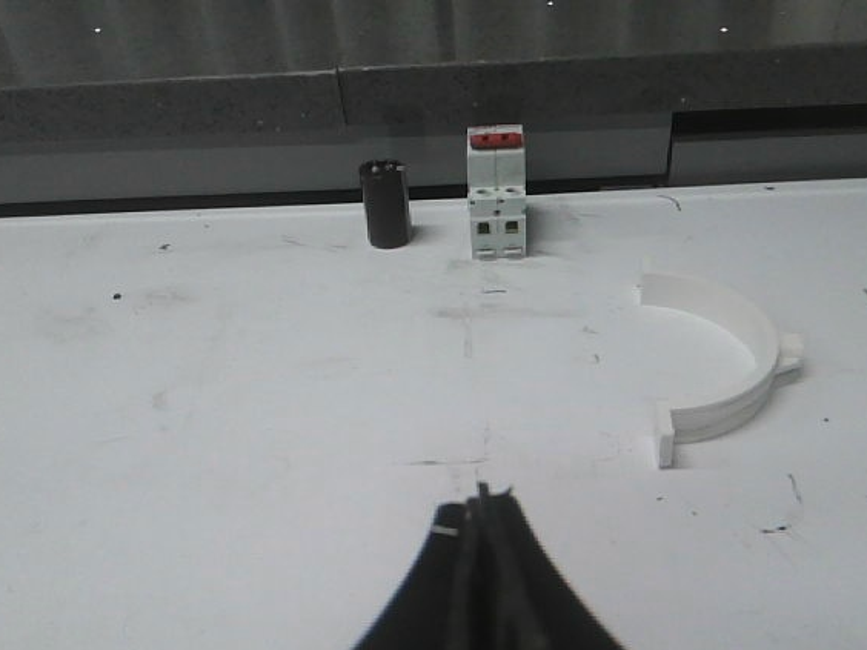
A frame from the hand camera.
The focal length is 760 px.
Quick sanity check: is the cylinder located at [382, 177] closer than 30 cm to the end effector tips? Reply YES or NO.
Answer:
NO.
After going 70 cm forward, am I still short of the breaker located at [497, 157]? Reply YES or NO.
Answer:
NO.
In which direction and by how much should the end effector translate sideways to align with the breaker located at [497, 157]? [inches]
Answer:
About 0.5 in right.
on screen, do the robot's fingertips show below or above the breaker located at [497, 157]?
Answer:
In the image, the robot's fingertips are below the breaker located at [497, 157].
